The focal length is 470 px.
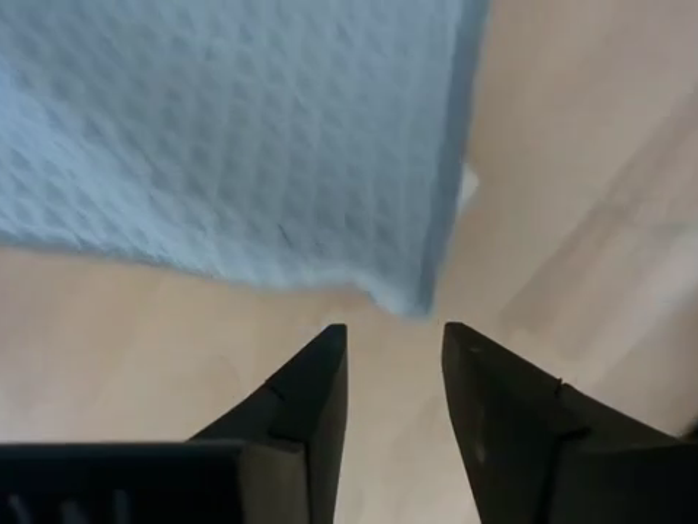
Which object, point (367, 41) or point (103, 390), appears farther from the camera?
point (103, 390)

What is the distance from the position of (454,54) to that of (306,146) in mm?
46

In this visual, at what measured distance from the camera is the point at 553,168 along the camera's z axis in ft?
0.448

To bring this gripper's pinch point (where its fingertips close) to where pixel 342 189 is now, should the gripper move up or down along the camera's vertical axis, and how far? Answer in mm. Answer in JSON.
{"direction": "up", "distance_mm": 40}

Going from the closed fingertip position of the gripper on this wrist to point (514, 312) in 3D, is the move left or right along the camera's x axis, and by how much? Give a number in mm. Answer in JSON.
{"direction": "right", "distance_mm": 43}

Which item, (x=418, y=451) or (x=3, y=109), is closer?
(x=3, y=109)

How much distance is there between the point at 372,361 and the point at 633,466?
112mm

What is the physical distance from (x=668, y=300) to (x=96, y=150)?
7.09 inches

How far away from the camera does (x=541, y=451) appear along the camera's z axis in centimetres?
6.1

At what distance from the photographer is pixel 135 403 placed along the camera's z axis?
0.153 meters

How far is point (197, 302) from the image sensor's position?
0.143 meters

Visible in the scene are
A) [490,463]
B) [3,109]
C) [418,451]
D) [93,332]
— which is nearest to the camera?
[490,463]

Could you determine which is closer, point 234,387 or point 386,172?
point 386,172

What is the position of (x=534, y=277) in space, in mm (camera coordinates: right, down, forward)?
(58, 5, 148)

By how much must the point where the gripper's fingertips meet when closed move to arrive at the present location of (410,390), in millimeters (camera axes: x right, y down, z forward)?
(11, 24, 50)

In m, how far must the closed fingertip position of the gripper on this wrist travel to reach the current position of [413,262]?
0.040

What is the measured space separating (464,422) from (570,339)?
0.287ft

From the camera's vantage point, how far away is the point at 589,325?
0.511 feet

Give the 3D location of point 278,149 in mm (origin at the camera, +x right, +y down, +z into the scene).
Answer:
(-19, -31, 128)

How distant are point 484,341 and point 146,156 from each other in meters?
0.097

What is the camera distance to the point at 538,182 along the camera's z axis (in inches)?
5.43

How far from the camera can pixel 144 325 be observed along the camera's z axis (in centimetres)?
14.4

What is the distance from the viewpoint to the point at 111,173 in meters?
0.125

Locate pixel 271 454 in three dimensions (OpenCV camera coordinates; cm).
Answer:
(-0.7, 1.8, 4.4)

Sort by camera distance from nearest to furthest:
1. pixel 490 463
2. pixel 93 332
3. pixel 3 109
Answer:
pixel 490 463 → pixel 3 109 → pixel 93 332

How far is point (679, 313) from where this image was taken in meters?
0.157

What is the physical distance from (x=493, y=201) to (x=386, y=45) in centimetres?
5.3
